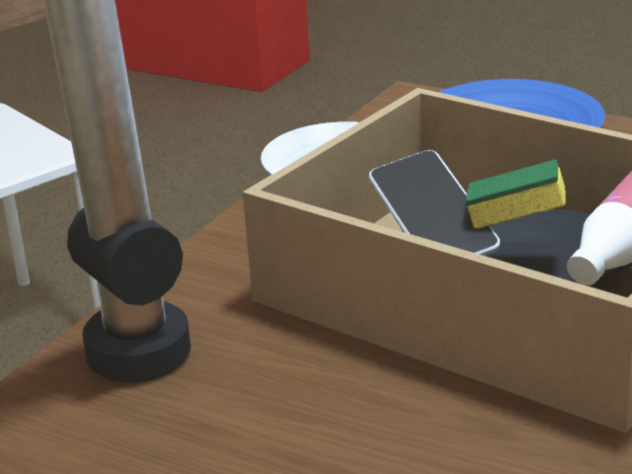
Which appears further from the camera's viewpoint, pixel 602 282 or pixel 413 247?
pixel 602 282

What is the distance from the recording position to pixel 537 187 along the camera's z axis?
1.229m

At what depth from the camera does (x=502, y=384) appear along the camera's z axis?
116.7 cm

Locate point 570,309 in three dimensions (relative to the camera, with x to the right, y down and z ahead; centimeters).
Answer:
(20.6, 5.9, 108.7)

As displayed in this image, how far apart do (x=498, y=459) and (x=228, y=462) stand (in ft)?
0.719

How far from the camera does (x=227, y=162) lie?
12.341ft

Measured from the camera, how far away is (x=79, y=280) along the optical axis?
3211mm

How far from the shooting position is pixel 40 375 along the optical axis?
122.9 centimetres

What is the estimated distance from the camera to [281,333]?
4.166ft

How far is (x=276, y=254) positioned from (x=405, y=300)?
0.148m

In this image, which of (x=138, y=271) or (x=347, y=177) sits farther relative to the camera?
(x=347, y=177)

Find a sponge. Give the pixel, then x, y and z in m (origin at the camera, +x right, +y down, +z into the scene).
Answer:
(515,195), at (0.184, -0.039, 1.234)

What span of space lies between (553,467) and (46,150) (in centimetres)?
188.2

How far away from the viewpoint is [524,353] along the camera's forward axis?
1.136 meters

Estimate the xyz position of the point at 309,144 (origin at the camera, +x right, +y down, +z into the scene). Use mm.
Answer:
(-8, -112, 1622)

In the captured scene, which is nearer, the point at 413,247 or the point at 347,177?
the point at 413,247

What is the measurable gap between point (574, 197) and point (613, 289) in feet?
0.436

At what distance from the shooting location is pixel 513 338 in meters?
1.137
